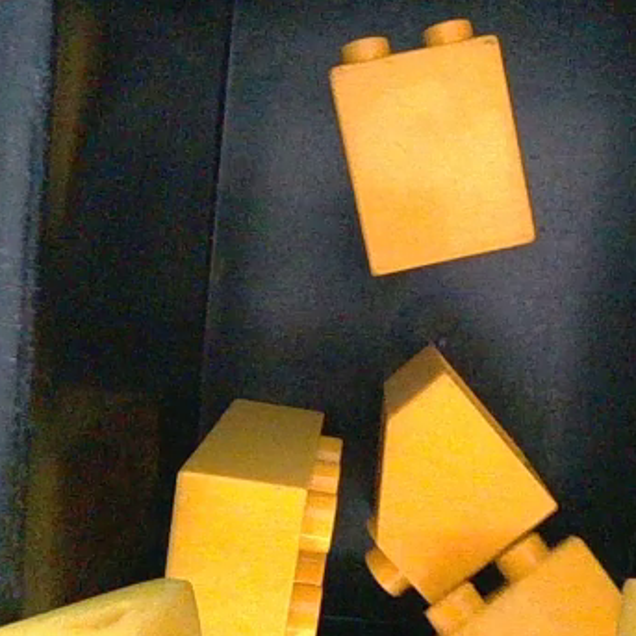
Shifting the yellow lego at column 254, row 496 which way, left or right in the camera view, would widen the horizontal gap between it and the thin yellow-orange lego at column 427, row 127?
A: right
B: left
B: left
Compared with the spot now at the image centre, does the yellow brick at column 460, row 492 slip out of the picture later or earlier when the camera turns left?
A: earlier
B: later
A: earlier
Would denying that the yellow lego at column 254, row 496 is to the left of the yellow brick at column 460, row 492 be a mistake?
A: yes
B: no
A: yes
